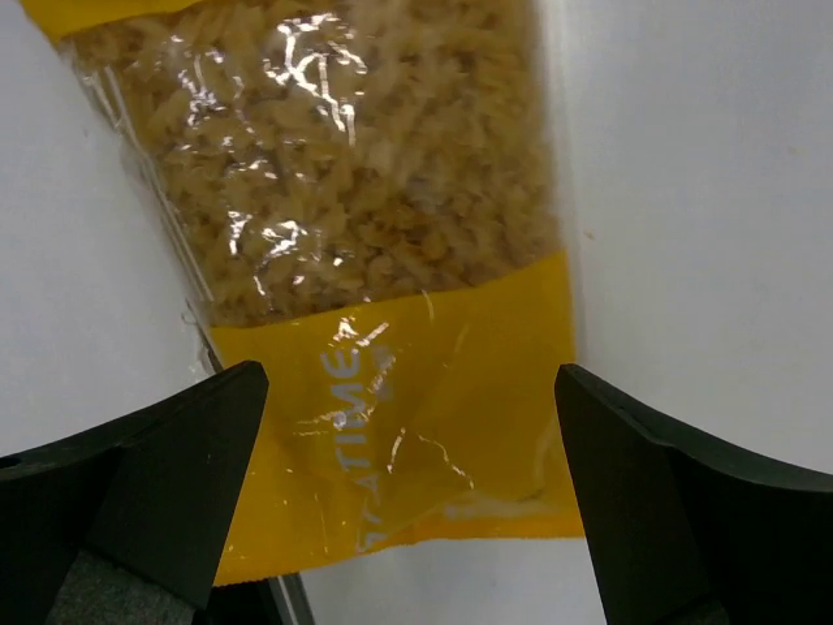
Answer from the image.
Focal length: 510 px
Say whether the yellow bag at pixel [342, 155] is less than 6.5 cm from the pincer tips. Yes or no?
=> No
